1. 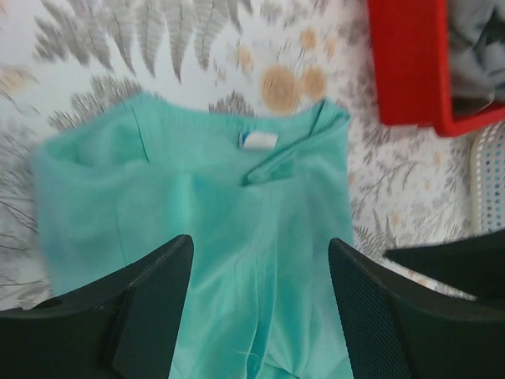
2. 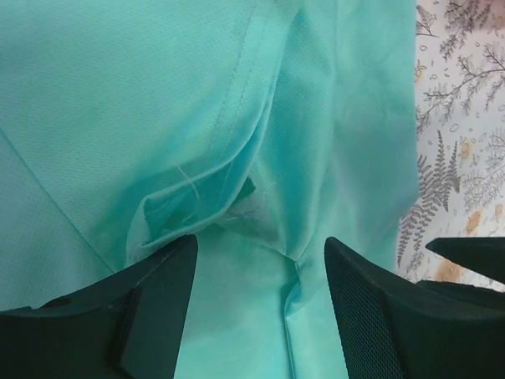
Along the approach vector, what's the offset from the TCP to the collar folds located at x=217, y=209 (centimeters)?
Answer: 1.0cm.
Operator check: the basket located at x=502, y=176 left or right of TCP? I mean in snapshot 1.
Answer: Right.
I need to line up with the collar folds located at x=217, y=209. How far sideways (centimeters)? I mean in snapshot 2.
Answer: Left: 1.8cm.
